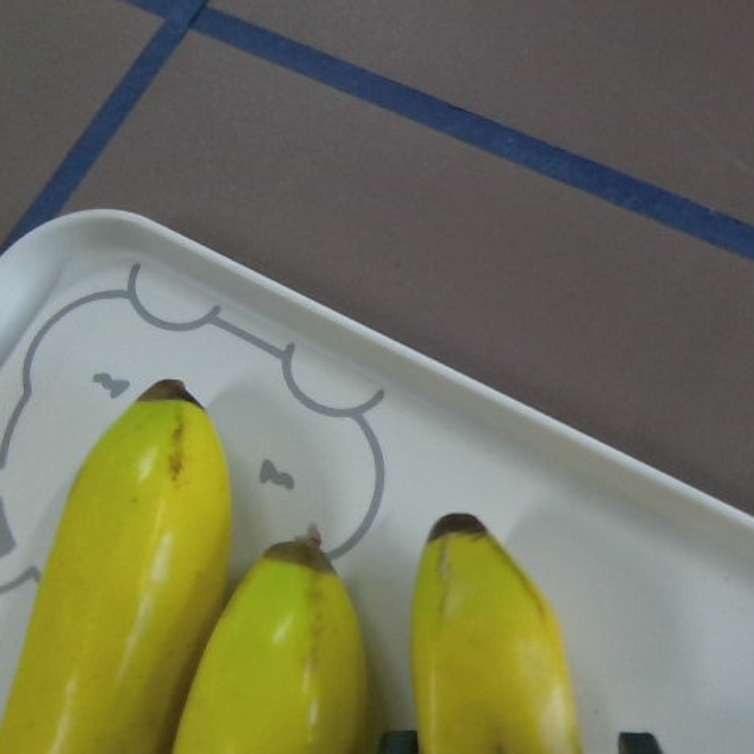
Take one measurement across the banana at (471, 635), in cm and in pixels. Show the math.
True size ~ 2.9 cm
Edge pixels: (411, 639), (559, 630)
Size in the image = sqrt((559 - 411)**2 + (639 - 630)**2) = 148 px
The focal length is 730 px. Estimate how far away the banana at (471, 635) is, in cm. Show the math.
Depth = focal length * true size / size in the image = 730 * 2.9 / 148 = 14.3 cm
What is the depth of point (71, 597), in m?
0.159
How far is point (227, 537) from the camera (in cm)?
17.9
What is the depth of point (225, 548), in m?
0.177
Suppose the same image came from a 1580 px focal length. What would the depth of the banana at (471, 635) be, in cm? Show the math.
Depth = focal length * true size / size in the image = 1580 * 2.9 / 148 = 31.0 cm
